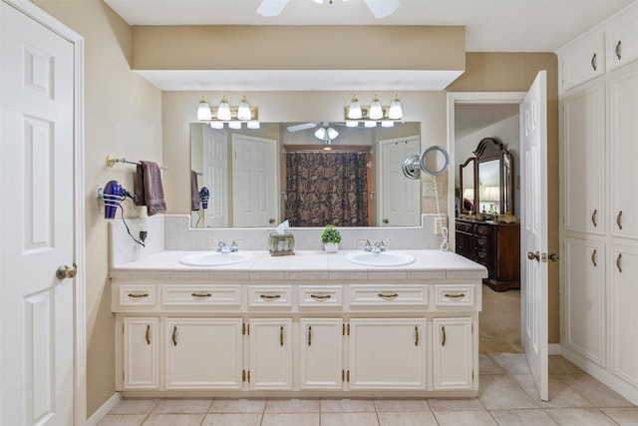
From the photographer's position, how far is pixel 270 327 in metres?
2.03

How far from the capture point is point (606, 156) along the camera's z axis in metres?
2.21

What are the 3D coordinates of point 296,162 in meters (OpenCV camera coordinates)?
(-0.18, -0.41, 2.65)

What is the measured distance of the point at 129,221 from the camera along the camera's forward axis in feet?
7.20

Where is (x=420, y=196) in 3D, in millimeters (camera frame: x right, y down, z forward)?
(812, -136, 2650)

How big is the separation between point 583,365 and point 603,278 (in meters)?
0.71

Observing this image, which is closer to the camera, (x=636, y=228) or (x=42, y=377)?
(x=42, y=377)

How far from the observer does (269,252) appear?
8.25 feet

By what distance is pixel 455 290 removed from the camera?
2.01 meters

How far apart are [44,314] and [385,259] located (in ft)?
6.39

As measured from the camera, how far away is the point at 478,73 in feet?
8.68

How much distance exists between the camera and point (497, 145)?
486cm

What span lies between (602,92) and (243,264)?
2.66 meters

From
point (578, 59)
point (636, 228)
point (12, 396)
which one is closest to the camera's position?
point (12, 396)

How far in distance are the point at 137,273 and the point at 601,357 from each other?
3.14 metres

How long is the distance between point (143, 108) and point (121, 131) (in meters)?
0.35

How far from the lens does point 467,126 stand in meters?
5.16

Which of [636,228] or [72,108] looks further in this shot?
[636,228]

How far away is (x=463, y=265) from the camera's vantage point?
6.68 ft

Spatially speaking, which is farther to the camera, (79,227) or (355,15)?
(355,15)

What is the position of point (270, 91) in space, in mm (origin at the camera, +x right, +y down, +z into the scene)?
(-386, -970, 2633)

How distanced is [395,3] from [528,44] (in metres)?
1.59

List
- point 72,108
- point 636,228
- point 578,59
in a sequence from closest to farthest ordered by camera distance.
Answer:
1. point 72,108
2. point 636,228
3. point 578,59
